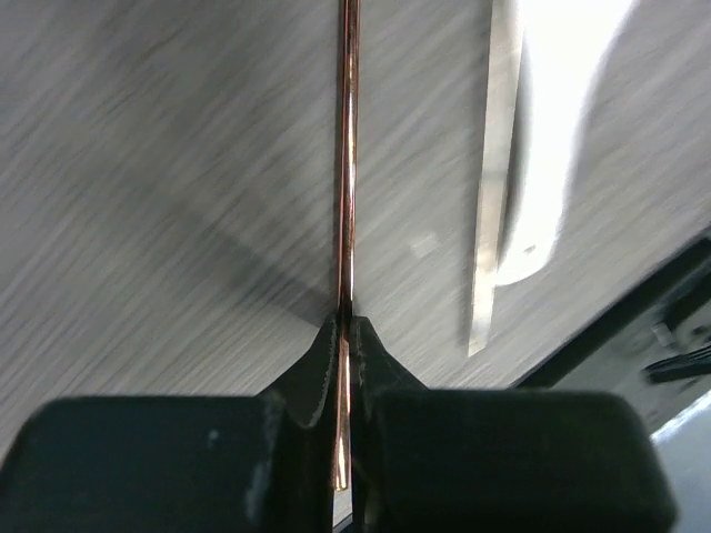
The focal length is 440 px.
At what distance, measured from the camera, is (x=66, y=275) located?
11.4cm

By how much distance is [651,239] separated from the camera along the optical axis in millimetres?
176

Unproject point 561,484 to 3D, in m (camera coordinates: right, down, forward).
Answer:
(0.014, 0.015, 0.030)

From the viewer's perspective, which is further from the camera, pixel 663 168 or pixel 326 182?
pixel 663 168

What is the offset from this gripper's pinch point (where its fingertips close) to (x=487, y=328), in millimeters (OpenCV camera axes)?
(56, 6, 25)

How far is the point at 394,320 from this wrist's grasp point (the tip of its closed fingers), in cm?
1.9

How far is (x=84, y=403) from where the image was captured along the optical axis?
0.03 metres

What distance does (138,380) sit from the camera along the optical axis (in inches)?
5.45

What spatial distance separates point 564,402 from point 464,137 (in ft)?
0.34

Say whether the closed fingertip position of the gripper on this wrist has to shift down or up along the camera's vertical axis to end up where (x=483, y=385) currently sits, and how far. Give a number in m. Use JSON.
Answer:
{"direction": "down", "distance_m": 0.034}

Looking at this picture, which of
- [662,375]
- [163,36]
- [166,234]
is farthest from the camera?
[662,375]

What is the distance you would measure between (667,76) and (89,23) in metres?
0.16

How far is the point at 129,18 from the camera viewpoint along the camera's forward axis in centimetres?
9.0

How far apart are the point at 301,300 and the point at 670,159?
141mm

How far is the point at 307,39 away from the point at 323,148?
2.6 centimetres

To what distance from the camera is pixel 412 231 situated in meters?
0.14

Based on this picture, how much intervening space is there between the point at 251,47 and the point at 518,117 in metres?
0.07

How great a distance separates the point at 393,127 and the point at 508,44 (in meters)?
0.04

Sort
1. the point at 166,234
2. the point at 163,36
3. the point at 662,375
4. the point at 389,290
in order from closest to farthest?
the point at 163,36, the point at 166,234, the point at 389,290, the point at 662,375

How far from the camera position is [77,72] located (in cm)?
9.2

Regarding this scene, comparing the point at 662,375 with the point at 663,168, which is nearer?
the point at 663,168

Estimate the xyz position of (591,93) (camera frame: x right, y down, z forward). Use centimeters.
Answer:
(7.2, -5.3, 13.2)

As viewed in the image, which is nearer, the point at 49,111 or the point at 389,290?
the point at 49,111

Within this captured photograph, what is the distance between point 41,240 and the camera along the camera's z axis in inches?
4.23

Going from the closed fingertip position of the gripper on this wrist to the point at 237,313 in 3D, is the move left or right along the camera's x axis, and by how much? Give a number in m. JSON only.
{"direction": "left", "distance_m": 0.034}

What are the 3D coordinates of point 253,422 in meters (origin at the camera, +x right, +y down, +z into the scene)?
(-0.008, 0.011, 0.033)

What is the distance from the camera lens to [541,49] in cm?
11.0
